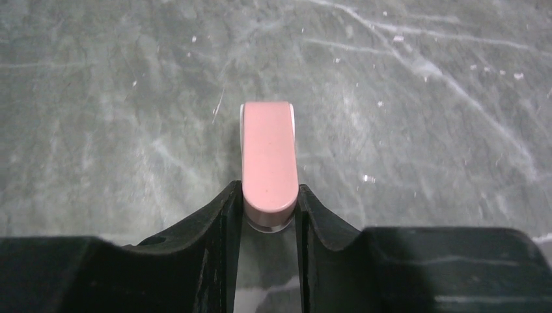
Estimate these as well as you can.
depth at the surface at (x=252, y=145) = 4.9 inches
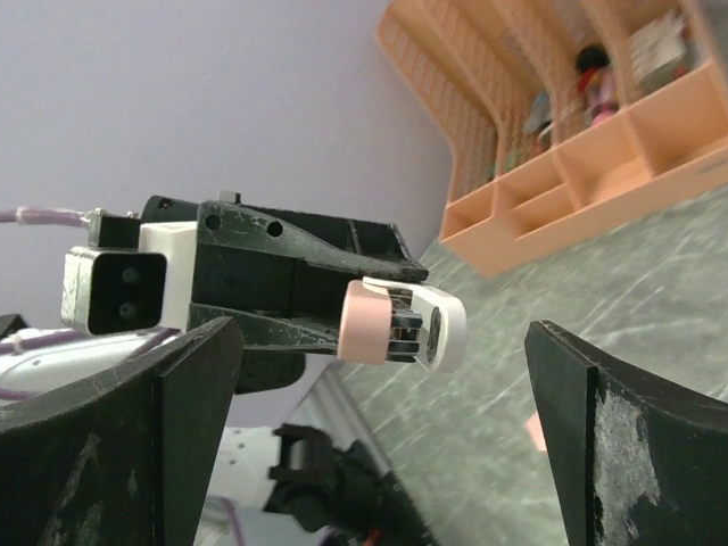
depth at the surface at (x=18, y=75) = 23.6 inches
